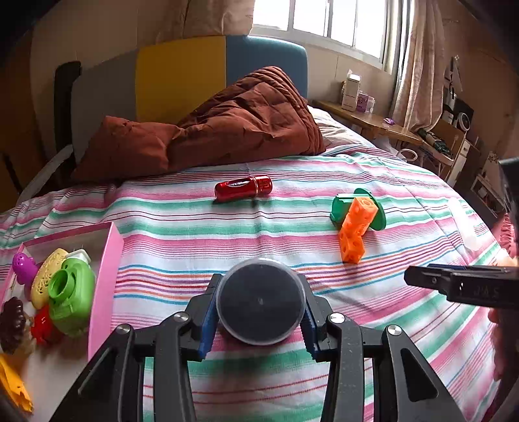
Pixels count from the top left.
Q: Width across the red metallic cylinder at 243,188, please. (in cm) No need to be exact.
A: Around 3 cm across.
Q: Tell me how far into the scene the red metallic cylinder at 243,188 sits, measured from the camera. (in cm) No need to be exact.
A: Approximately 24 cm.
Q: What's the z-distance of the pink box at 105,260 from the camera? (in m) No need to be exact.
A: The camera is 0.13 m from the pink box at 105,260.
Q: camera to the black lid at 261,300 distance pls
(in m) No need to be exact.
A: Approximately 0.09 m.
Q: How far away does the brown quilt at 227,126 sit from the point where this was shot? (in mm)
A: 284 mm.
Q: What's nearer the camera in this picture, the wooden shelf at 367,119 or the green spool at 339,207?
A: The green spool.
